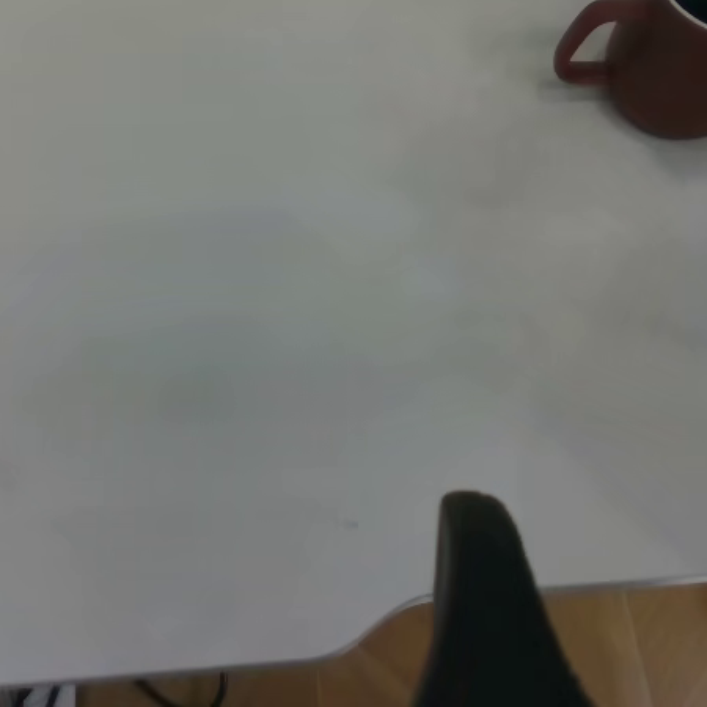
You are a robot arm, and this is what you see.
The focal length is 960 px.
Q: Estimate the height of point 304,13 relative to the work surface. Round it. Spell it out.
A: zero centimetres
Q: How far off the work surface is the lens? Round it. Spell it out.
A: forty-seven centimetres
